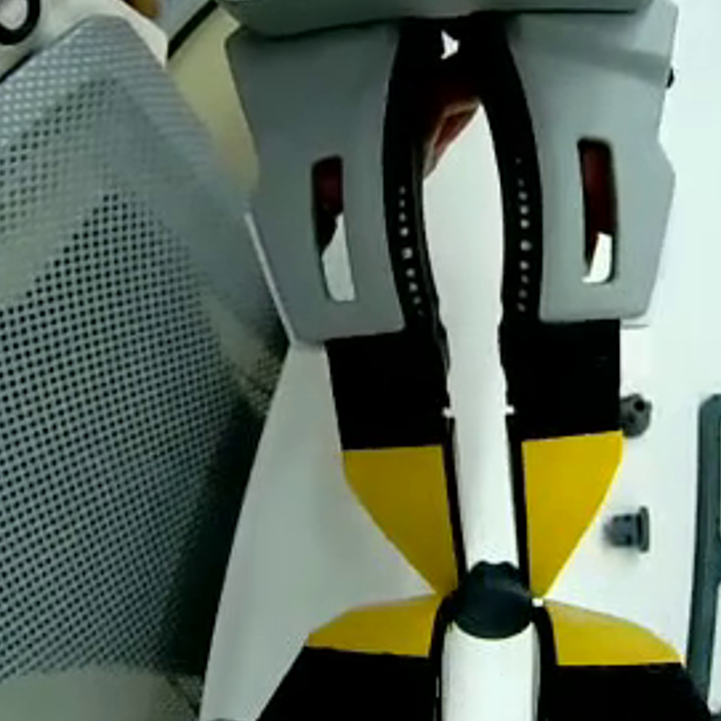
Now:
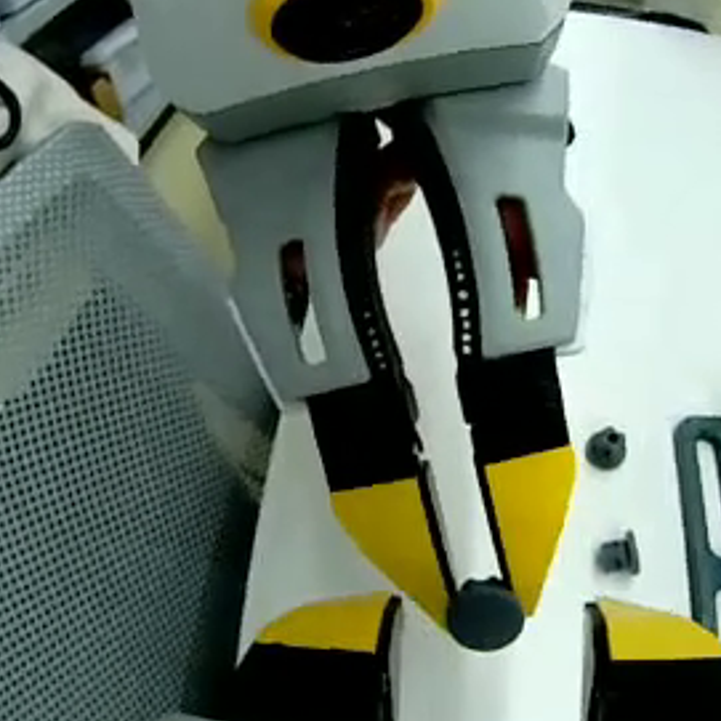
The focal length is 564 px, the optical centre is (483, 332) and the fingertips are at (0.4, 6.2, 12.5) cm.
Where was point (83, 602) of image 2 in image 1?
[72, 518]
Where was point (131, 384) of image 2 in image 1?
[137, 296]
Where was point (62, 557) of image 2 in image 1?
[54, 472]
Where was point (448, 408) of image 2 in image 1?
[483, 361]
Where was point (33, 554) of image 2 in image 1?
[21, 469]
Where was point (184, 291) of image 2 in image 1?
[202, 200]
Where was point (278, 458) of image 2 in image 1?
[287, 381]
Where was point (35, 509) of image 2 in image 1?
[26, 423]
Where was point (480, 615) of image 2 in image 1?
[489, 603]
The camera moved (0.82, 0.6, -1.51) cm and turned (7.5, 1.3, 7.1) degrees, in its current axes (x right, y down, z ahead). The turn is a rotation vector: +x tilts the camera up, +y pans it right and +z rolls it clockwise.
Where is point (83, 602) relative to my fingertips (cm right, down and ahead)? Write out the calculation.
Same point in image 1: (72, 518)
Lens distortion: too large to triangulate
Estimated depth ≈ 15.7 cm
Right of the camera ≈ -15.3 cm
Down from the camera ≈ 10.3 cm
From the fingertips = (right, down, depth) - fingertips = (-15.3, 10.3, 15.7) - (0.4, 6.2, 12.5) = (-15.7, 4.1, 3.2) cm
Would closing now pinch that exact spot? no
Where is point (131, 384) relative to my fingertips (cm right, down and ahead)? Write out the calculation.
Same point in image 1: (137, 296)
Lens distortion: too large to triangulate
Estimated depth ≈ 20.3 cm
Right of the camera ≈ -14.8 cm
Down from the camera ≈ 2.2 cm
From the fingertips = (right, down, depth) - fingertips = (-14.8, 2.2, 20.3) - (0.4, 6.2, 12.5) = (-15.2, -4.0, 7.8) cm
Would closing now pinch that exact spot? no
